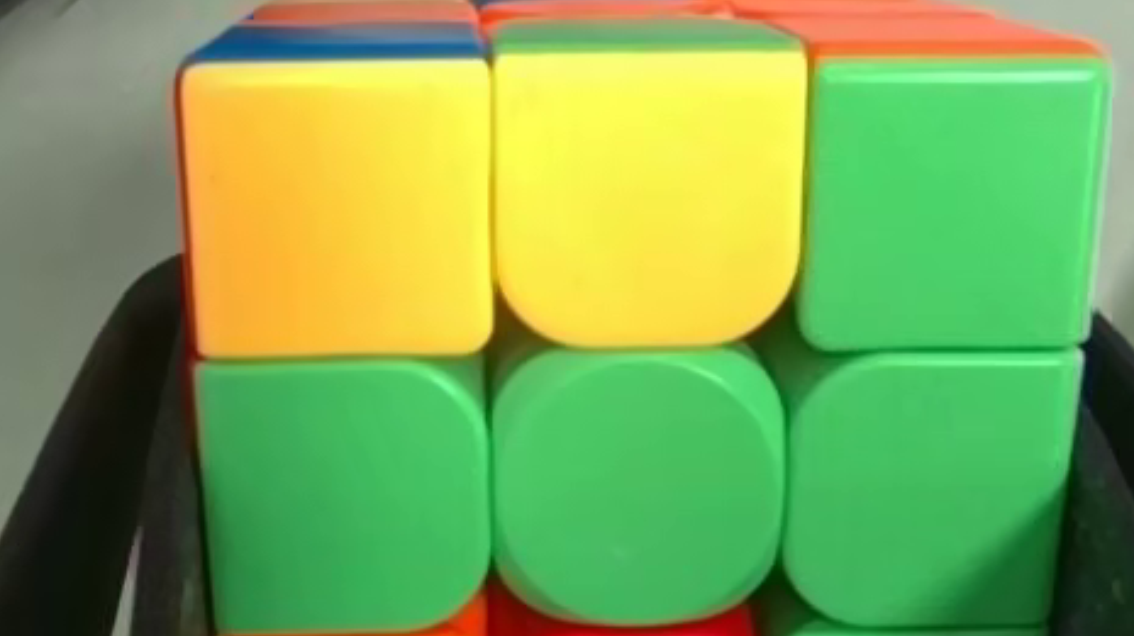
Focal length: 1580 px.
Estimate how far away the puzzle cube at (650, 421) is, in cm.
10.8
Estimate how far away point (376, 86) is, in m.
0.099
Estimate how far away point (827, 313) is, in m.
0.105
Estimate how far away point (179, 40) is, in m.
0.216
